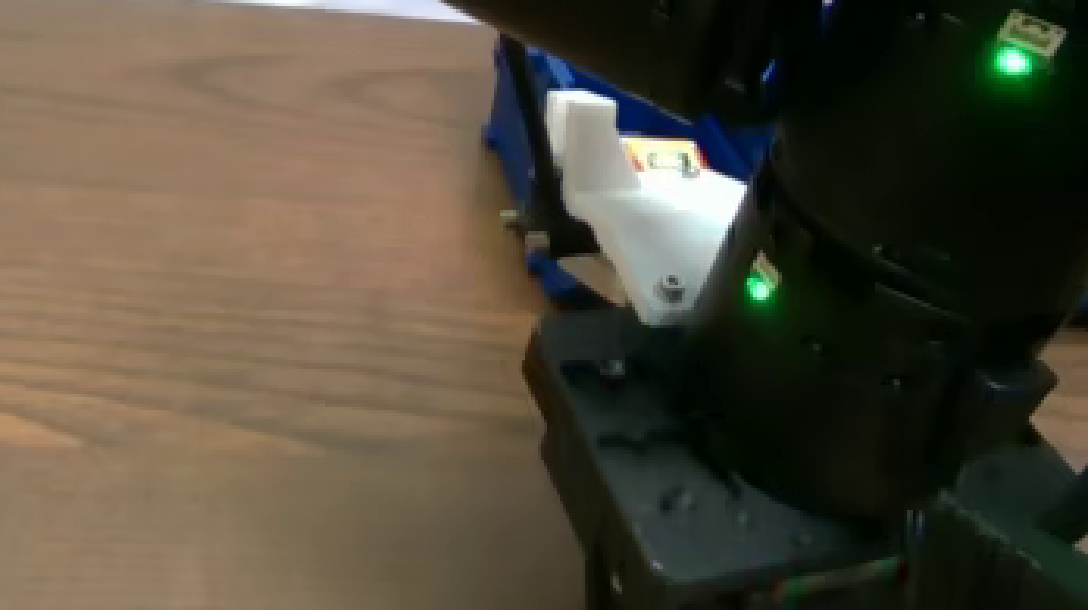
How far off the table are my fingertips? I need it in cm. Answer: I'd estimate 16.5 centimeters.
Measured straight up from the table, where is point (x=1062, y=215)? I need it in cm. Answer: Its height is 17.8 centimeters.
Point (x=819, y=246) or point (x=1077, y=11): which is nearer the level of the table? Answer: It's point (x=819, y=246).
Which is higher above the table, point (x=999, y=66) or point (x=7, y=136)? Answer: Point (x=999, y=66) is higher.
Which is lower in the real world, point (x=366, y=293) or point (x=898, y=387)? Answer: It's point (x=366, y=293).
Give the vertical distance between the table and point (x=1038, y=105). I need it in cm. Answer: It's 19.3 centimeters up.
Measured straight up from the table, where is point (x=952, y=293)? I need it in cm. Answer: Its height is 16.1 centimeters.
